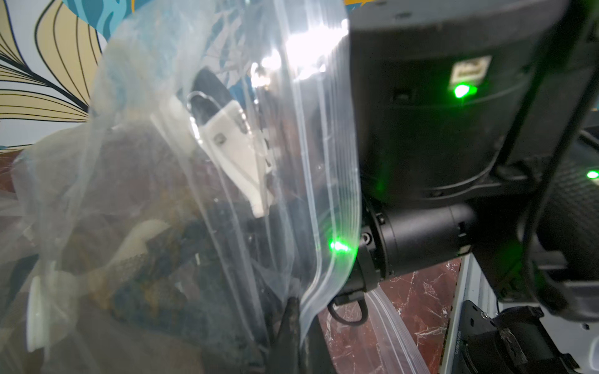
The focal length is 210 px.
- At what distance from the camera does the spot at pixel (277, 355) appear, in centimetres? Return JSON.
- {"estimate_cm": 6.4}
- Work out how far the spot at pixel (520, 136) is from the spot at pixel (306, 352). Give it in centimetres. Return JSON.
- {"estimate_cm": 9.4}
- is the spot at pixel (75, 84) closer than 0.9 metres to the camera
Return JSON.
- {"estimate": true}
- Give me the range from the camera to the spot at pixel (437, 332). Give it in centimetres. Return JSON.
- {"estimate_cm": 37.4}
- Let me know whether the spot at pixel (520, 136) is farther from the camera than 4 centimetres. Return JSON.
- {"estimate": true}
